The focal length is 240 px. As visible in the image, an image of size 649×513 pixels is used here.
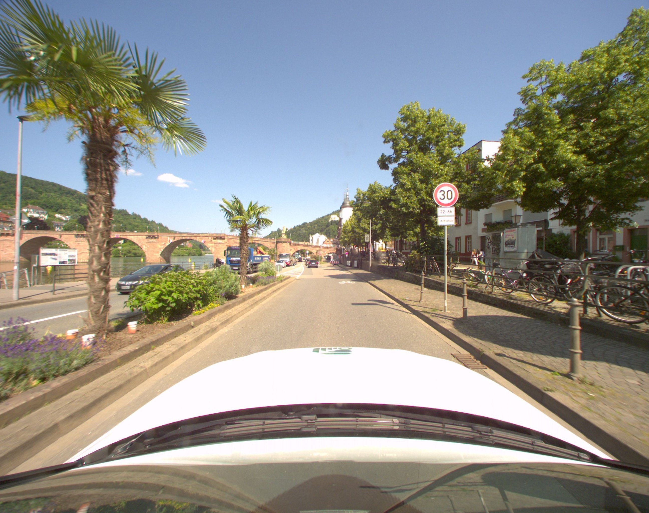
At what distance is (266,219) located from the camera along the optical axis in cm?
1124

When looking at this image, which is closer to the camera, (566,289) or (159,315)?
(159,315)

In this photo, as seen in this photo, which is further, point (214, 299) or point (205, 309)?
point (214, 299)

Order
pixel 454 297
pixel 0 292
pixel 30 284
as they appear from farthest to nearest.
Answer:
1. pixel 30 284
2. pixel 0 292
3. pixel 454 297

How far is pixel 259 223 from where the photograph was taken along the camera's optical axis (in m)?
10.5

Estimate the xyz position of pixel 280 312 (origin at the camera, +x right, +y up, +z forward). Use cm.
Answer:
(-134, -158, 674)

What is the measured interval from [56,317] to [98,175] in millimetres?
6301

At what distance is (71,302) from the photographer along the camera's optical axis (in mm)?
9942

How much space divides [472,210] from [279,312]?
462 inches

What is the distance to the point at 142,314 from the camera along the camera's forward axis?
5.82 metres

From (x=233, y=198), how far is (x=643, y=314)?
1120 centimetres

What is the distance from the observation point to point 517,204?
13.8 m

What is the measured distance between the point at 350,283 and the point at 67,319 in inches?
450

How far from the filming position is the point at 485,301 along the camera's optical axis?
6.98 m

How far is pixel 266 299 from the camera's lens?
29.8 feet

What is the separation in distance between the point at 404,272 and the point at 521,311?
29.0 ft

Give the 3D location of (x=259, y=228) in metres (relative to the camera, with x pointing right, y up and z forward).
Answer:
(-3.06, 1.14, 10.72)

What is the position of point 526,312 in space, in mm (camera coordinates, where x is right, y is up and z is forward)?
(4509, -1305, 5540)

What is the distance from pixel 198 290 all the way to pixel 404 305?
5.87m

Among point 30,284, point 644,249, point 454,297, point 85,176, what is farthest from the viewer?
point 30,284

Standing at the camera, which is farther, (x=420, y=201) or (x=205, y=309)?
(x=420, y=201)

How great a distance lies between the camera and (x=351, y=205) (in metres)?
30.1

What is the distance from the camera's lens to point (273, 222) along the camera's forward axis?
34.3 ft
